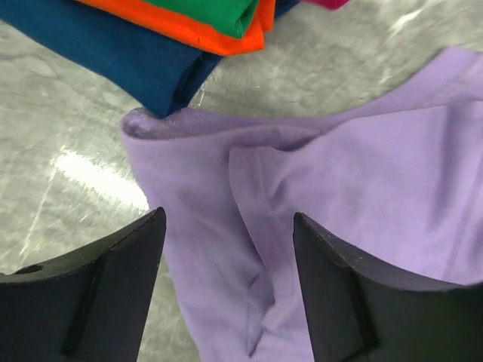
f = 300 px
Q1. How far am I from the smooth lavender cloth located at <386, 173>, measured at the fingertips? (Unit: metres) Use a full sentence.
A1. From the fingertips, the distance to the smooth lavender cloth located at <386, 173> comes to 0.119 m.

